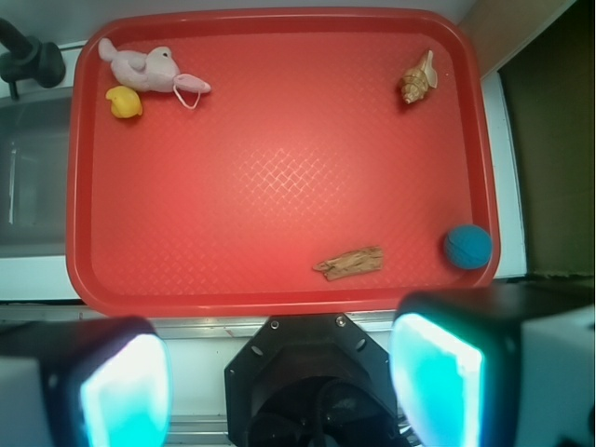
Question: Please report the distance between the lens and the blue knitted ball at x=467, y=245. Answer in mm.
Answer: 313

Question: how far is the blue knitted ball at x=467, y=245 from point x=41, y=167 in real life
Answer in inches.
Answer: 19.5

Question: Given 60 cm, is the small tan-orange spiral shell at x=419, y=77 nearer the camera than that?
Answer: yes

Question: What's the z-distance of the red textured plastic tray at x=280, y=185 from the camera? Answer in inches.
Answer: 13.4

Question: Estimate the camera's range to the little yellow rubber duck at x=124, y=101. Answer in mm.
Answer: 328

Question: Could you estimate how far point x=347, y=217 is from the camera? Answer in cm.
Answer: 33.7

